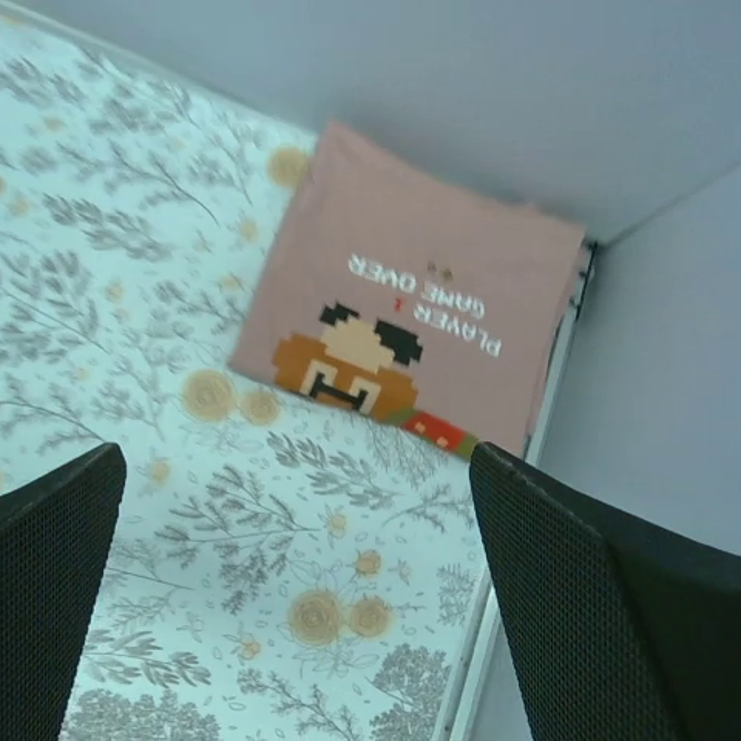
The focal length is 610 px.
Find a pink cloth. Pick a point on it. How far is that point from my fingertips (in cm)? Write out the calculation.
Where the fingertips would meet: pixel (295, 455), depth ≈ 14.9 cm
Pink cloth: pixel (412, 294), depth ≈ 50.4 cm
Forward = object depth - fingertip depth = 50.4 - 14.9 = 35.5 cm
Right of the fingertips ≈ 9.4 cm
Down from the fingertips ≈ -8.8 cm
Straight-line distance = sqrt(forward^2 + right^2 + down^2) = sqrt(35.5^2 + 9.4^2 + (-8.8)^2) = 37.8 cm
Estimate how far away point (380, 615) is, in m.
0.452
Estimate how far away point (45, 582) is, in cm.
10.3
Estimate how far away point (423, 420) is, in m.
0.482
